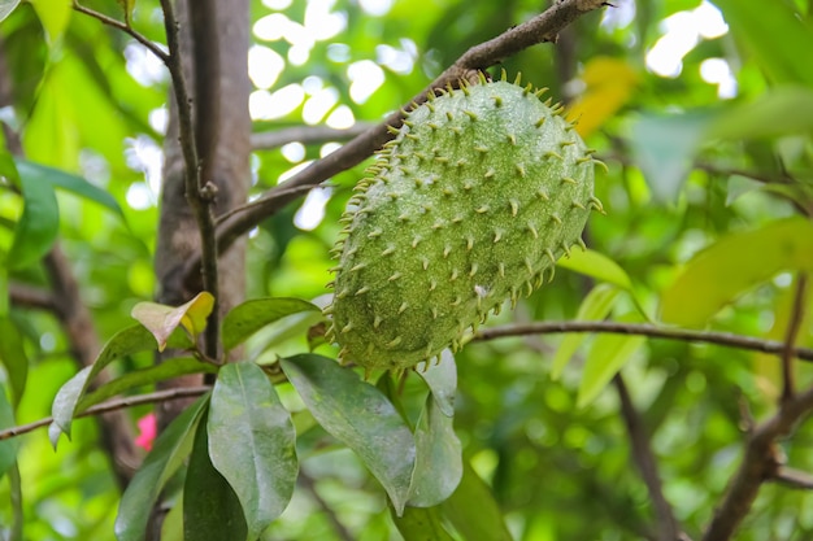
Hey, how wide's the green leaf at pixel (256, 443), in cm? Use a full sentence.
The physical width of the green leaf at pixel (256, 443) comes out to 5.0 centimeters.
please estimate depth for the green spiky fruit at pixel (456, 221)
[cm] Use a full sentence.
The distance between the lens and the green spiky fruit at pixel (456, 221) is 83.9 centimeters.
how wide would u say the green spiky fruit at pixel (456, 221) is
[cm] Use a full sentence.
The green spiky fruit at pixel (456, 221) is roughly 12.3 centimeters across.
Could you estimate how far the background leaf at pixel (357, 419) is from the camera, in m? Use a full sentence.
The distance between the lens and the background leaf at pixel (357, 419) is 0.839 meters.
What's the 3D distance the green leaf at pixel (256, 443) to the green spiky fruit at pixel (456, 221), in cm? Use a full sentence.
The green leaf at pixel (256, 443) and the green spiky fruit at pixel (456, 221) are 17.7 centimeters apart.
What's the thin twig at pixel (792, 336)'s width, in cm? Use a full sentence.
The true width of the thin twig at pixel (792, 336) is 0.7 centimeters.
